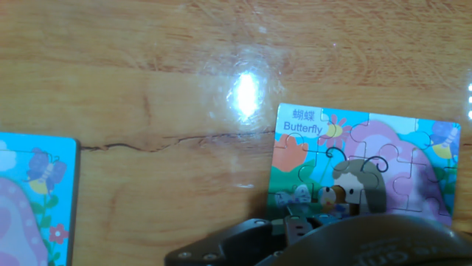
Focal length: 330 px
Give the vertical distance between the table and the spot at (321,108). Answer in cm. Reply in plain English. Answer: Relative to the table, the height of the spot at (321,108) is 0.0 cm.
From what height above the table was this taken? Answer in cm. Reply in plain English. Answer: The lens's height over the table is 22.5 cm.
